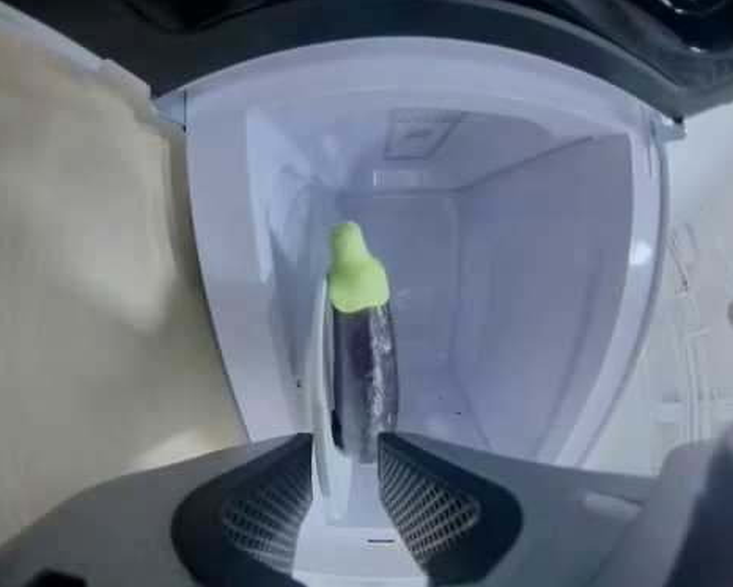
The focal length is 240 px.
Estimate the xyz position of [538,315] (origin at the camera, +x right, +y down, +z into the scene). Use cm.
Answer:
(13.8, 1.5, 16.9)

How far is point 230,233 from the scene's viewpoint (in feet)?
0.290

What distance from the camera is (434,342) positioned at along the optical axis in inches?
14.34

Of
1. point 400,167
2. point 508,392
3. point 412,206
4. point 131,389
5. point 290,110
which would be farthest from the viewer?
point 412,206

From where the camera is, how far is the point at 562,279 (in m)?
0.140

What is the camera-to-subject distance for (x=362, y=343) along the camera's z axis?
0.383ft

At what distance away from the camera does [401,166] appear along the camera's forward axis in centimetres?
27.7

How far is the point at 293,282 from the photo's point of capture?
128 millimetres

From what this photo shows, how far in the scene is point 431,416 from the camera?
26.8 centimetres

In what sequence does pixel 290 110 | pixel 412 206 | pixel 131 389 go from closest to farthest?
pixel 131 389 → pixel 290 110 → pixel 412 206

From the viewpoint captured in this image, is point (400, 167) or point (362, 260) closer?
point (362, 260)

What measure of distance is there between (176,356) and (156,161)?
0.308 feet

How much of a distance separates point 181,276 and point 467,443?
0.979 feet

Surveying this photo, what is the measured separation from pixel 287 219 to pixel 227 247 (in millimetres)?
40

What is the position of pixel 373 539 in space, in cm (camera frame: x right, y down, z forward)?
(1.1, 21.6, 14.7)

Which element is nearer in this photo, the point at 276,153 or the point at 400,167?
the point at 276,153

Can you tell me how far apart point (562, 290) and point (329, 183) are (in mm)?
236

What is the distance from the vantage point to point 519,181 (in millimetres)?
179

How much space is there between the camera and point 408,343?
14.54 inches

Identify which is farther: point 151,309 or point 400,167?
point 400,167

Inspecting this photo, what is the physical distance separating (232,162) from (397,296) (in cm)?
29.7

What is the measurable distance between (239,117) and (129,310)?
89 millimetres

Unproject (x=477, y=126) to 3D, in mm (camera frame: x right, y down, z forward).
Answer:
(80, -120, 147)
